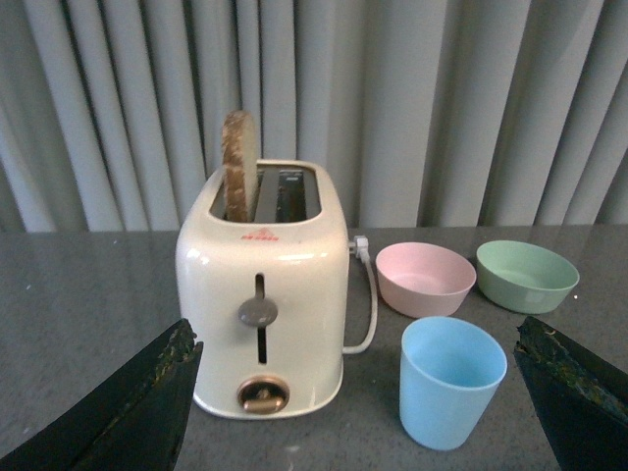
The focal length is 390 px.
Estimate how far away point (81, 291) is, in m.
0.471
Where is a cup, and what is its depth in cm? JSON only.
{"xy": [454, 365], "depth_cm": 32.6}
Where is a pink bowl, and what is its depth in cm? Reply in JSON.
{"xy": [426, 280], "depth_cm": 51.2}
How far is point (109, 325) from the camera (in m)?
0.420
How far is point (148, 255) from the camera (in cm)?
55.2
